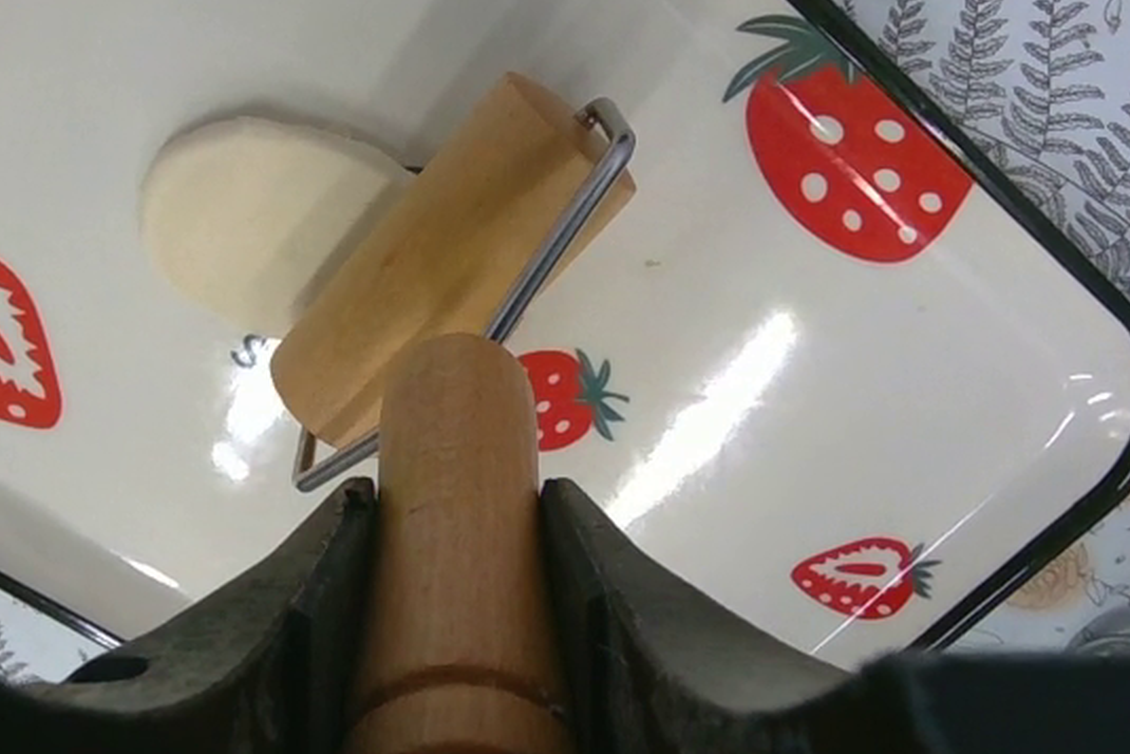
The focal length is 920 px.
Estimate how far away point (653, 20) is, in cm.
22.8
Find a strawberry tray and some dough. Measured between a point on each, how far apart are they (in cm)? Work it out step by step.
Strawberry tray: at (845, 370), depth ~ 26.7 cm
Dough: at (267, 195), depth ~ 23.8 cm
Gap in the image plane ~ 16.9 cm
Depth gap = 26.7 - 23.8 = 2.9 cm
Total distance = sqrt(gap in the image plane**2 + depth gap**2) = sqrt(16.9**2 + 2.9**2) = 17.1 cm
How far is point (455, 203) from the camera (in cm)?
21.4
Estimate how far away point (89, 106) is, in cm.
23.3
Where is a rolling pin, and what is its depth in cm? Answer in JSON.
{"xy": [427, 271], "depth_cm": 21.6}
